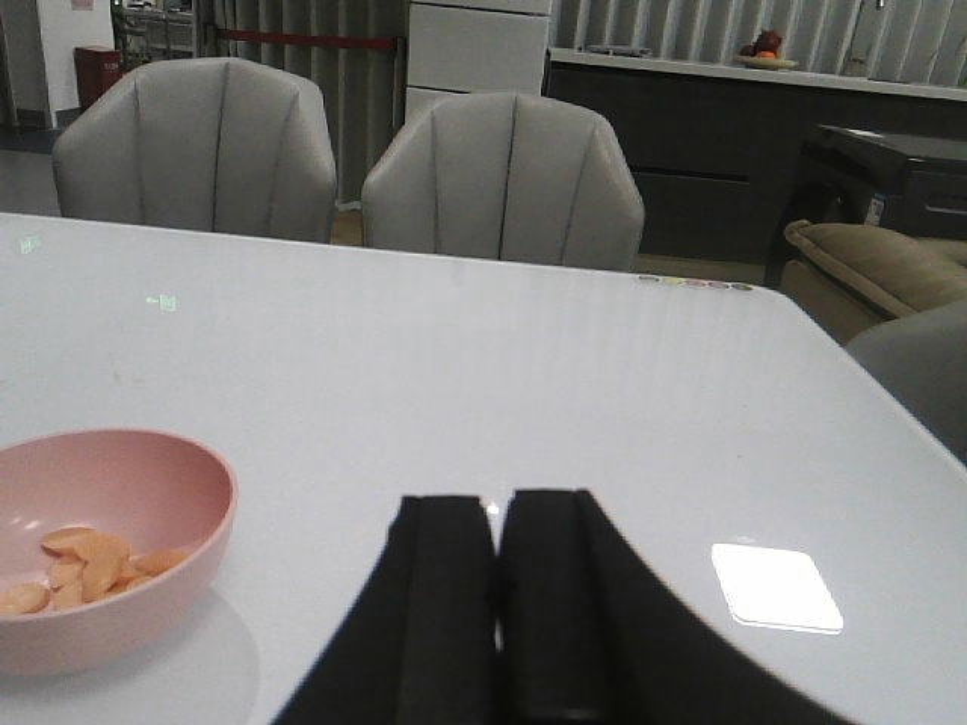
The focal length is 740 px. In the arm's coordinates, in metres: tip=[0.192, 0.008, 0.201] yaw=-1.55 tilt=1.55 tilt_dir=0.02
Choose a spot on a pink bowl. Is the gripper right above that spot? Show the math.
Pink bowl: pixel (145, 487)
Where the gripper would land: (498, 549)
Error right in the picture ≈ -0.167 m
Error up in the picture ≈ 0.230 m
Picture right, in the arm's axes = (cos(yaw), sin(yaw)) = (cos(-1.55), sin(-1.55)) = (0.021, -1.000)
Picture up, in the arm's axes = (-sin(yaw), cos(yaw)) = (1.000, 0.021)
Move = error right × picture right + error up × picture up = -0.167 × (0.021, -1.000) + 0.230 × (1.000, 0.021) = (0.226, 0.172) m
New position = tip + move = (0.192, 0.008) + (0.226, 0.172) = (0.418, 0.180) m
Length of the move = √(0.226² + 0.172²) = 0.284 m
Lined up (within 0.02 m)? 0.284 ≥ 0.02, so no
